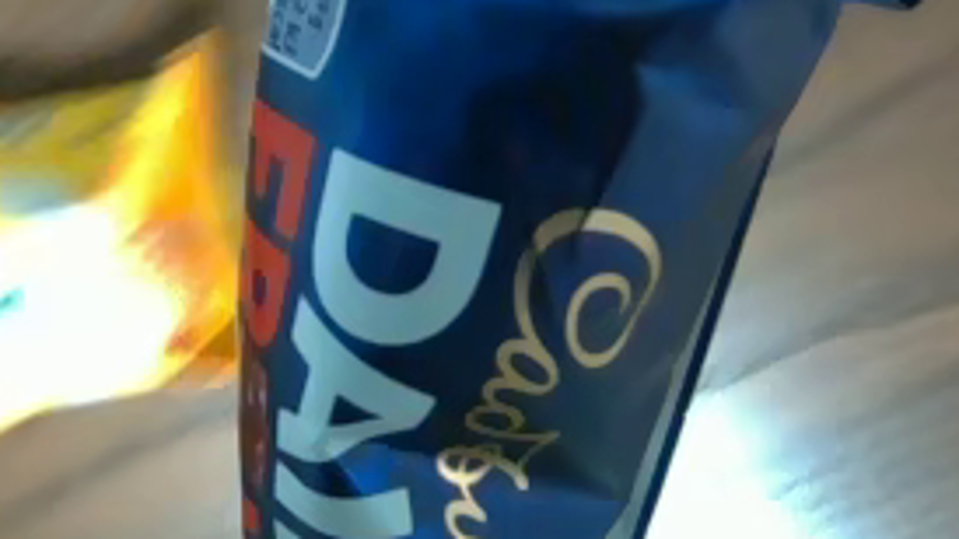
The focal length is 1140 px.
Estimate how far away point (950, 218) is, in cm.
18.9
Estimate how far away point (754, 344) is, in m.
0.200
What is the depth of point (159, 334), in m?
0.186
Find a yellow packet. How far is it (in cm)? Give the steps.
Pixel: (43, 215)
Edge pixels: (10, 106), (93, 399)
Apparent size = √((93 − 10)² + (399 − 106)²) = 305 px
Real size ≈ 5.2 cm
Depth = focal length × real size / apparent size = 1140 × 5.2 / 305 = 19.4 cm
